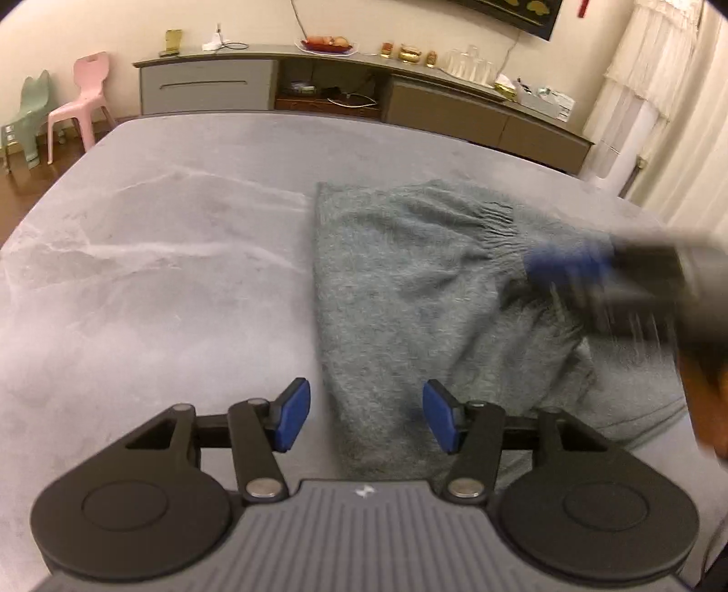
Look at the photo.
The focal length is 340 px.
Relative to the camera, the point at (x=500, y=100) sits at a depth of fifty inches.
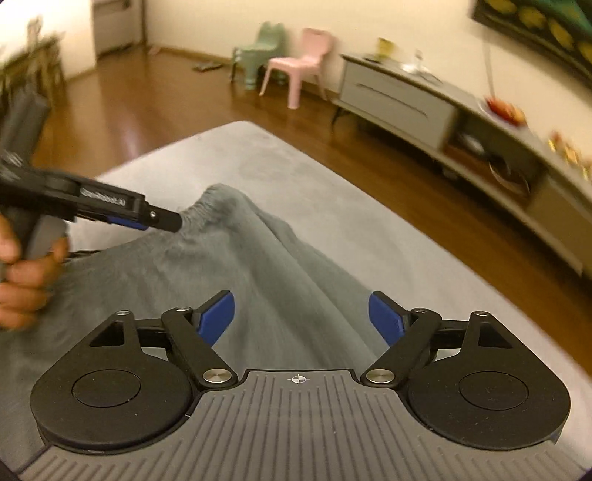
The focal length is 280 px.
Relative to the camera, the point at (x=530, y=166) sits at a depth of thirty-eight inches.
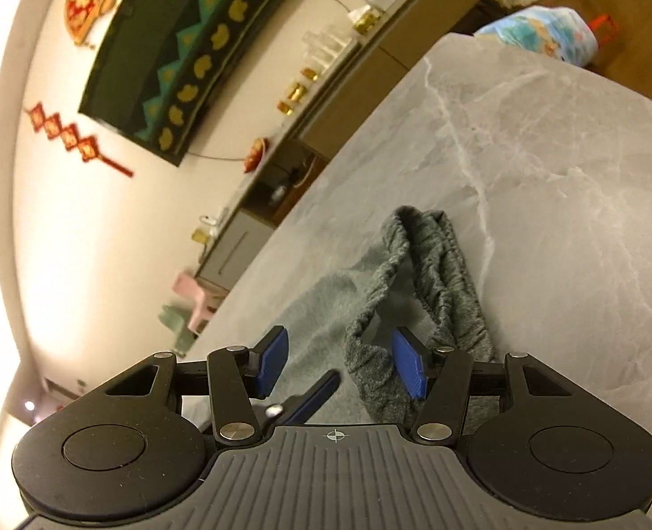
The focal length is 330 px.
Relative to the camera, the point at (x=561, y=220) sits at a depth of six inches.
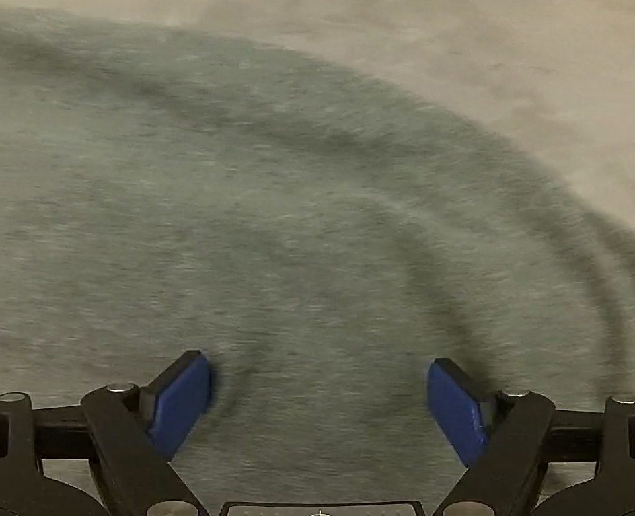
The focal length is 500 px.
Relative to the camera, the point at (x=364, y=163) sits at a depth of eight inches.
